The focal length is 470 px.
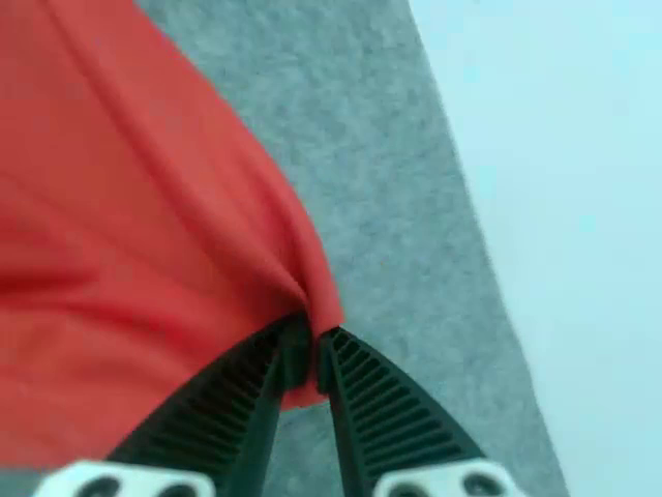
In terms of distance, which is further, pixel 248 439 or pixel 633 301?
pixel 633 301

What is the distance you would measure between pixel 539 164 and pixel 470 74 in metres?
0.064

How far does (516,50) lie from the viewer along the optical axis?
246mm

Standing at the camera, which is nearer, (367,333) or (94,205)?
(94,205)

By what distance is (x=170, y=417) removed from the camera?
0.287 ft

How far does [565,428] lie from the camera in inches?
13.03

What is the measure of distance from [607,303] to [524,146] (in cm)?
10.5

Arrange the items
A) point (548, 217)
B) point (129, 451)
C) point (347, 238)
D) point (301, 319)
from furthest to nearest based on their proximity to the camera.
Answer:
point (548, 217)
point (347, 238)
point (301, 319)
point (129, 451)

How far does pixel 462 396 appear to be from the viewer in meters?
0.287

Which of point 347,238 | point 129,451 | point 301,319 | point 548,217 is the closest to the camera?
point 129,451

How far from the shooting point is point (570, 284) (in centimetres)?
28.3

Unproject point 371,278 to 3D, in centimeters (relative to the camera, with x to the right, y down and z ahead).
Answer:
(1.6, 1.5, 24.6)

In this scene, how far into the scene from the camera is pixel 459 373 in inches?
11.27

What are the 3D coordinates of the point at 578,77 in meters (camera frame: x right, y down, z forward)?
(0.118, -0.086, 0.234)

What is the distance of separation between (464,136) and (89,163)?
0.689ft

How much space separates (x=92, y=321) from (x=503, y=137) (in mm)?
228

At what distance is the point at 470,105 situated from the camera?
27.3 centimetres

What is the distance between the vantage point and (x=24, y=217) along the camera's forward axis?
135 millimetres

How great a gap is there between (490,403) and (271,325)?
0.227m

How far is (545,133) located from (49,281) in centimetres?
24.1

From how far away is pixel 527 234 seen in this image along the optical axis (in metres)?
0.287

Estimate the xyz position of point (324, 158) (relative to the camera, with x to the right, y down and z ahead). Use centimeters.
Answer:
(-0.8, -4.5, 23.2)

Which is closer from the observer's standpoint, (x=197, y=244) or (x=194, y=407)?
(x=194, y=407)
